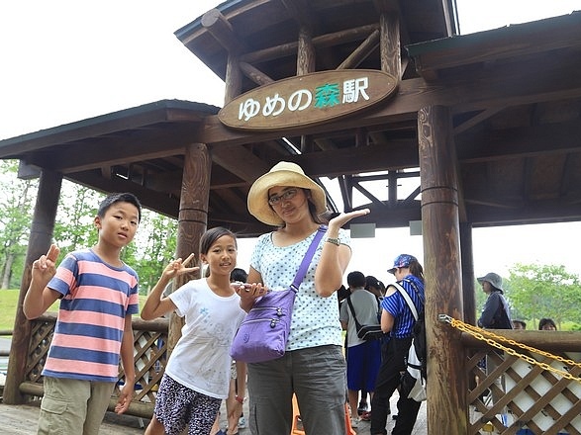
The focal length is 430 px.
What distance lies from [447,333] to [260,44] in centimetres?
422

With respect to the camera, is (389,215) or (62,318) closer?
(62,318)

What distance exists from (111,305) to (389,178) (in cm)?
596

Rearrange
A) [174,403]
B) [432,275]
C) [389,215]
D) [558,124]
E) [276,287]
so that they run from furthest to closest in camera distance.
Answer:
[389,215], [558,124], [432,275], [174,403], [276,287]

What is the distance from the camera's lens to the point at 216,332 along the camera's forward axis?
7.99 ft

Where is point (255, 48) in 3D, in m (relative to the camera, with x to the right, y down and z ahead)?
(-0.45, -2.21, 5.57)

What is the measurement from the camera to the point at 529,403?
10.3 ft

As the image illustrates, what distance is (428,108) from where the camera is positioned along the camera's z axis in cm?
367

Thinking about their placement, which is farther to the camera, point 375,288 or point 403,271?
point 375,288

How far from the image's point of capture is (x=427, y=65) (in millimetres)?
3424

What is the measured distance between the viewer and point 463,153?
544 cm

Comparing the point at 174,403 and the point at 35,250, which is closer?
the point at 174,403

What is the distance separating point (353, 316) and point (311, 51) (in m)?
3.05

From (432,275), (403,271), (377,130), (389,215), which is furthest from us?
(389,215)

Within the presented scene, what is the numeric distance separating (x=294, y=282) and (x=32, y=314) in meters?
1.21

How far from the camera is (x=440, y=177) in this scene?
11.4ft

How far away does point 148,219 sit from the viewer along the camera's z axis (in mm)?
24505

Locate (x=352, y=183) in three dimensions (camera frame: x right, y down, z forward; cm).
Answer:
(111, -61, 768)

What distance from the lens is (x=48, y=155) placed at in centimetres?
558

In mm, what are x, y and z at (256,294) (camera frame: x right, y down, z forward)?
(-150, 340, 1890)

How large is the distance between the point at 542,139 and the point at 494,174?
165 centimetres

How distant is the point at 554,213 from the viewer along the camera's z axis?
6668 mm

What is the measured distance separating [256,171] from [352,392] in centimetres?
291
